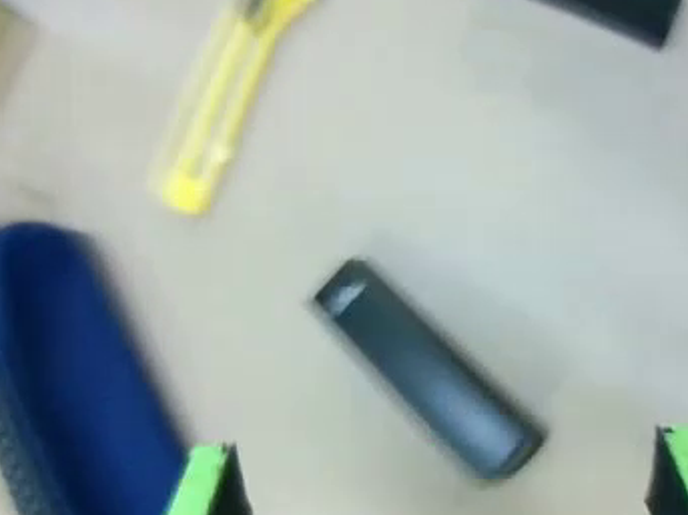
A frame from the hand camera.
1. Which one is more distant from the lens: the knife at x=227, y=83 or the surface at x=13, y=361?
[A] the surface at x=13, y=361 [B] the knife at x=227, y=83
B
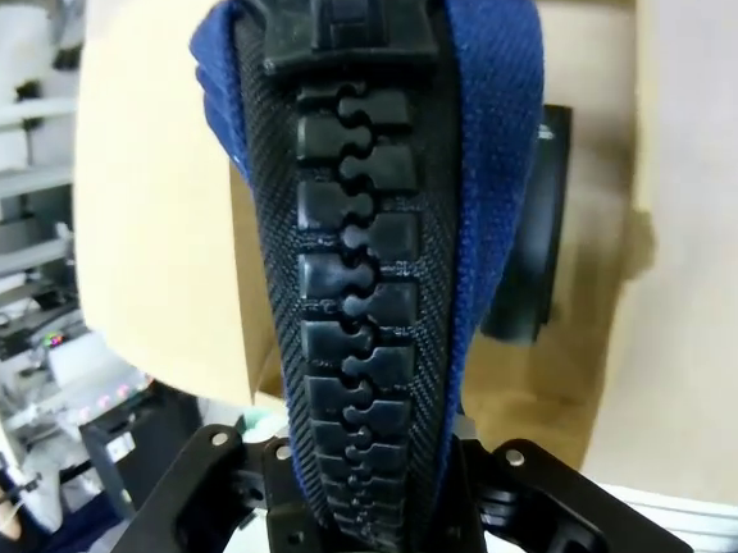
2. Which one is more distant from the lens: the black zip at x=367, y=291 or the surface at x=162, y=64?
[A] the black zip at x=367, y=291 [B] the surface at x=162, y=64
B
